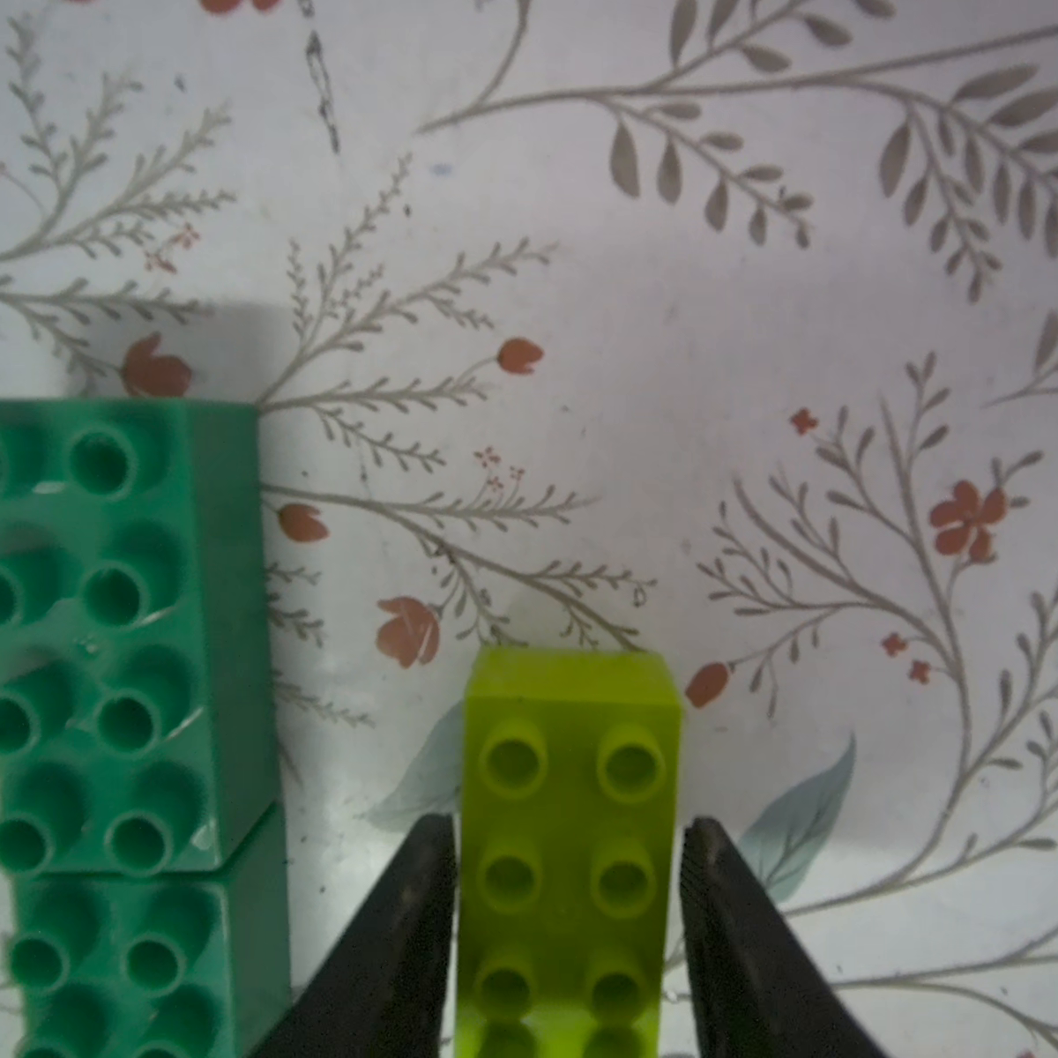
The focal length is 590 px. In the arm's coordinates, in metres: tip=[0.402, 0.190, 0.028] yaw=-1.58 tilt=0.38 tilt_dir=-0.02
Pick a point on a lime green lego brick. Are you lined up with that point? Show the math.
Lime green lego brick: pixel (570, 725)
Where the gripper would land: (572, 855)
Offset right in the image: about 0.000 m
Offset up in the image: about 0.025 m
Image right, in the arm's axes = (cos(yaw), sin(yaw)) = (cos(-1.58), sin(-1.58)) = (-0.009, -1.000)
Image up, in the arm's axes = (-sin(yaw), cos(yaw)) = (1.000, -0.009)
Move = offset right * image right + offset up * image up = 0.000 * (-0.009, -1.000) + 0.025 * (1.000, -0.009) = (0.025, 0.000) m
Goal = tip + move = (0.402, 0.190) + (0.025, 0.000) = (0.427, 0.190) m
Distance to move = sqrt(0.025^2 + 0.000^2) = 0.025 m
Lined up (within 0.02 m)? 0.025 >= 0.02, so no
